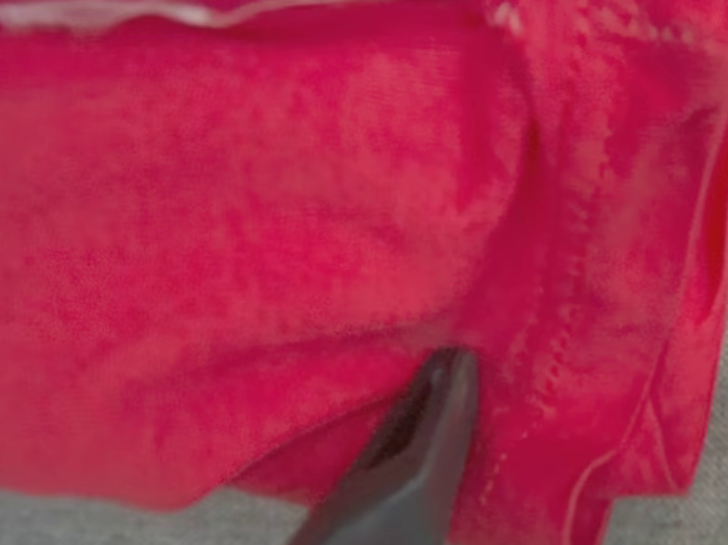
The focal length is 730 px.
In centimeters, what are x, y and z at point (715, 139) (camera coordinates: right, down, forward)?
(4.2, -1.7, 8.2)

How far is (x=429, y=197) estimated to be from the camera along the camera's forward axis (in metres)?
0.096

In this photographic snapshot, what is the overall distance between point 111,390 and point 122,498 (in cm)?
1.5

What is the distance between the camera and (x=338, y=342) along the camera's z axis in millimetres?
103

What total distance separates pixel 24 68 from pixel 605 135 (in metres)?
0.079

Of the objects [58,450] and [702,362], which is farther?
[58,450]

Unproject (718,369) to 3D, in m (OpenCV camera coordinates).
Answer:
(0.045, 0.013, 0.087)

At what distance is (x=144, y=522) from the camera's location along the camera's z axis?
4.44 inches

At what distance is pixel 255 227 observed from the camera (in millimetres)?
104

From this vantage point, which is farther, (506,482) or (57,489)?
(57,489)

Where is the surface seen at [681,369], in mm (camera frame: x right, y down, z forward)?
(40, 12, 86)

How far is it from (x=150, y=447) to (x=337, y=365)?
0.091ft

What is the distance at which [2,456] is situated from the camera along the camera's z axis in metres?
0.116

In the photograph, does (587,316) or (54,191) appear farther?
(54,191)

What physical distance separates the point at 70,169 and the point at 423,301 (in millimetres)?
50

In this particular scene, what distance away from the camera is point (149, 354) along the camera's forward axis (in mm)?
109

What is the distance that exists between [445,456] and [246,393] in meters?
0.032

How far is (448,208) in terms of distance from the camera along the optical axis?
9.5 cm

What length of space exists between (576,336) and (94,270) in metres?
0.065

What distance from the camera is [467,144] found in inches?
3.74

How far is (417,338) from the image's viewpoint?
10.0 cm
